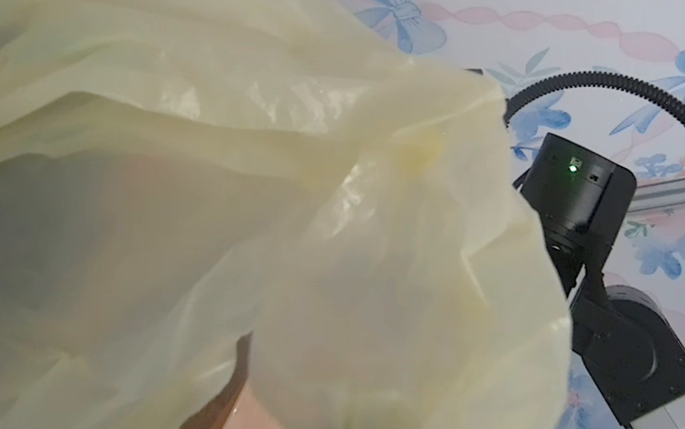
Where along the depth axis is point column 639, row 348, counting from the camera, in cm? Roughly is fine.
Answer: about 37 cm
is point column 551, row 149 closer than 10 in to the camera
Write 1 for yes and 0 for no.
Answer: 0
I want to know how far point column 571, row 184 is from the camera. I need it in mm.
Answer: about 390 mm
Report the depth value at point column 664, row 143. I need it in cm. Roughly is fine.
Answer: about 84 cm
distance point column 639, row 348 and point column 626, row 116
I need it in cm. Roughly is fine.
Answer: about 53 cm
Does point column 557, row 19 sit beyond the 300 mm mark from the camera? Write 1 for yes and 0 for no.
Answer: 1
